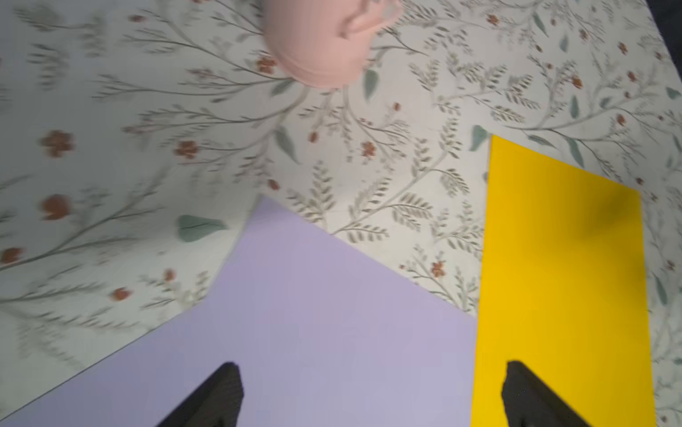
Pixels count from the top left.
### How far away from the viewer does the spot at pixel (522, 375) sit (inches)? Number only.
3.2

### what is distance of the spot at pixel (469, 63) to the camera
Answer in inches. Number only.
11.7

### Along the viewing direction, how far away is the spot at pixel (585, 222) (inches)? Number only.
11.6

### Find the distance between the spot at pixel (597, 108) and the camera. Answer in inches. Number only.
12.9

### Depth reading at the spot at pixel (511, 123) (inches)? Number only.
11.7

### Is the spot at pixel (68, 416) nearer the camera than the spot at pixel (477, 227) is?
yes

